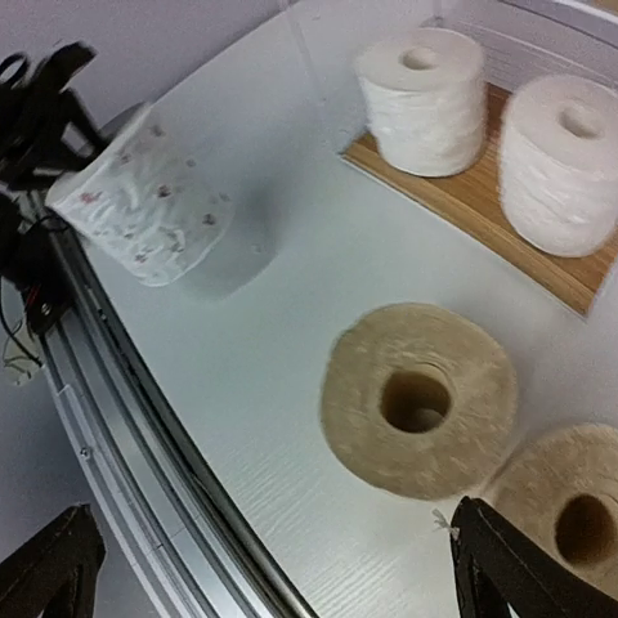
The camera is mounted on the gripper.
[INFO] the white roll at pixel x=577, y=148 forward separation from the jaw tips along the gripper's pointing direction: 20 cm
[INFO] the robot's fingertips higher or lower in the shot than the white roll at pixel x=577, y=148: lower
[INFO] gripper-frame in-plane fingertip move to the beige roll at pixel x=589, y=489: right: 16 cm, then down: 7 cm
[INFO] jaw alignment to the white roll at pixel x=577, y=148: right: 21 cm, then up: 8 cm
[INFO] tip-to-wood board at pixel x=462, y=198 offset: right: 18 cm, then up: 1 cm, then forward: 32 cm
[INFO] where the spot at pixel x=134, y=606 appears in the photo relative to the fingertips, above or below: below
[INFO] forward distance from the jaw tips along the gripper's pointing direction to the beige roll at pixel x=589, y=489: 5 cm
